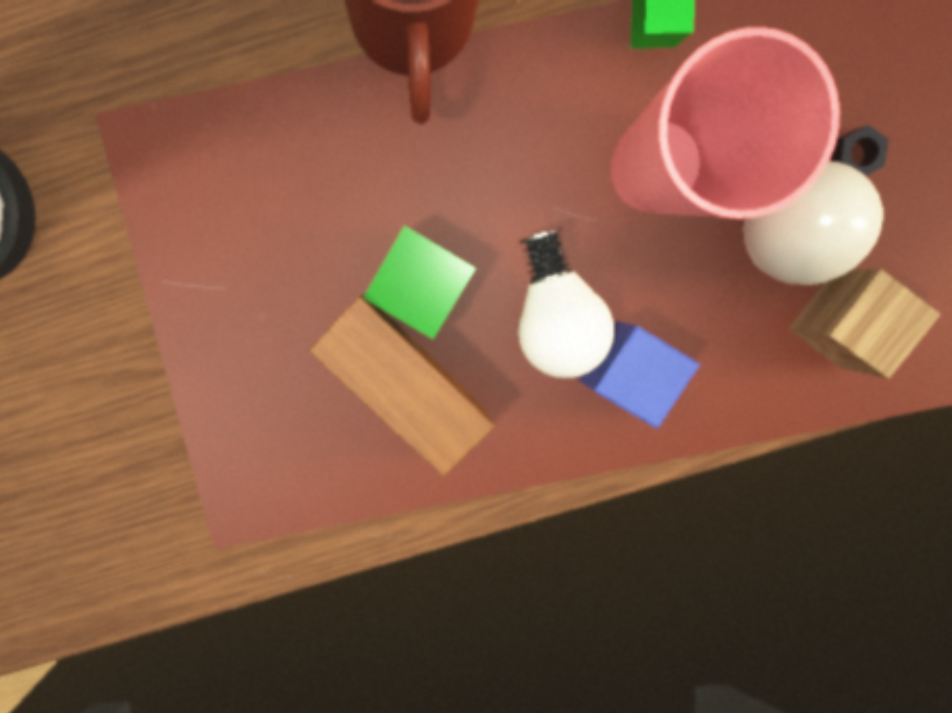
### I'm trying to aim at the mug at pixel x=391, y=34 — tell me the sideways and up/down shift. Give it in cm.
left by 0.8 centimeters and up by 19.4 centimeters

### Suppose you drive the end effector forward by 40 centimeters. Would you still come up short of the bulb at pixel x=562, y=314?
no

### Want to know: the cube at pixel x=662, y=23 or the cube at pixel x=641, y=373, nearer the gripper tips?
the cube at pixel x=641, y=373

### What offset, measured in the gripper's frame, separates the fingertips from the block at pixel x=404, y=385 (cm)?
left by 0.2 centimeters, up by 2.0 centimeters and forward by 26.0 centimeters

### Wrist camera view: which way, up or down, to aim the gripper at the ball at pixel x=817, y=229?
up

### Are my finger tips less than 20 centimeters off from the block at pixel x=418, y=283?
no

